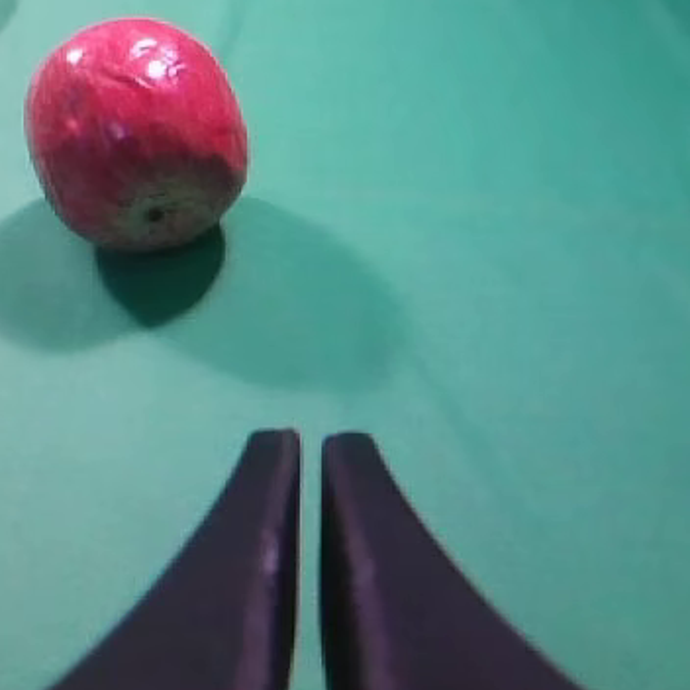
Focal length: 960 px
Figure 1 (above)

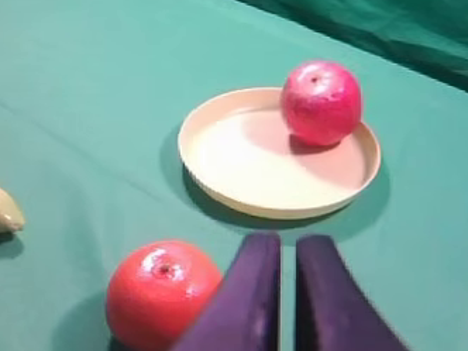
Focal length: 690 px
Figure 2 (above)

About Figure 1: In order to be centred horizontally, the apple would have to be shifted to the right.
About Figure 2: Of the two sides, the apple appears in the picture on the right.
